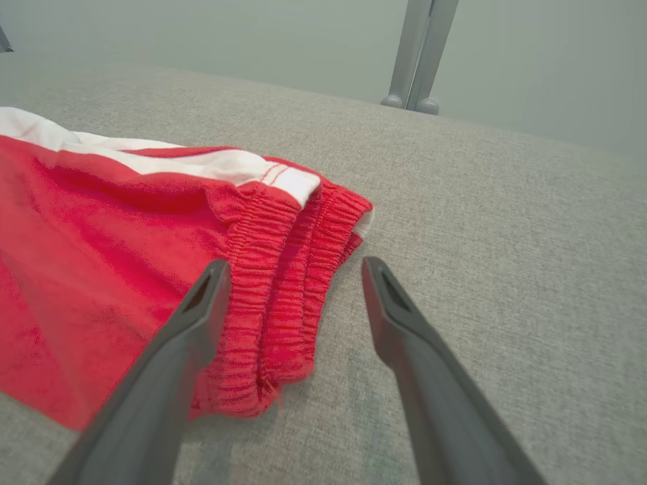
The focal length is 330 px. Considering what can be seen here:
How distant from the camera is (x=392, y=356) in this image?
0.289ft

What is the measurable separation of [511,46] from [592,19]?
0.096 metres

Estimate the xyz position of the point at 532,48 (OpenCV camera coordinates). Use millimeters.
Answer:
(299, -280, 500)

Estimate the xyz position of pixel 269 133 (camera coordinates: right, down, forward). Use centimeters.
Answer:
(-4.2, -8.5, 25.3)

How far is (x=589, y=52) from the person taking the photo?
1.593 feet

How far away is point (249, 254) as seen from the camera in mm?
122

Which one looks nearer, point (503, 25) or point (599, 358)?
point (599, 358)

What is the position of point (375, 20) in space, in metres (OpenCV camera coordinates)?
(0.080, -0.345, 0.519)

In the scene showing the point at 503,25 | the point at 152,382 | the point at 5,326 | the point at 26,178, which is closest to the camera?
the point at 152,382

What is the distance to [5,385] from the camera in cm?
11.4

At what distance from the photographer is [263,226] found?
12.7 centimetres

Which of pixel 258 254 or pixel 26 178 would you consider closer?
pixel 258 254

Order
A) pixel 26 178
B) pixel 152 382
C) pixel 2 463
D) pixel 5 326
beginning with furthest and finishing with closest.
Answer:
1. pixel 26 178
2. pixel 5 326
3. pixel 2 463
4. pixel 152 382

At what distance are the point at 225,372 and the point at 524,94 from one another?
0.626m

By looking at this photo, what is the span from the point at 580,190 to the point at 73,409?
0.307m

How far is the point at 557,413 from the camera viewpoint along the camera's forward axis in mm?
134

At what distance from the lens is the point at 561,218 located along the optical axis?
21.2 cm

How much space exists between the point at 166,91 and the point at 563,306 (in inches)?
13.39

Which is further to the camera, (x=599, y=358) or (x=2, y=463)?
(x=599, y=358)

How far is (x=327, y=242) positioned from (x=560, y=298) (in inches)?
4.60

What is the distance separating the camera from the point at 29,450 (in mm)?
102

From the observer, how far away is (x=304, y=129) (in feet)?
0.855

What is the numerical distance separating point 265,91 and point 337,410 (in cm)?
28.2
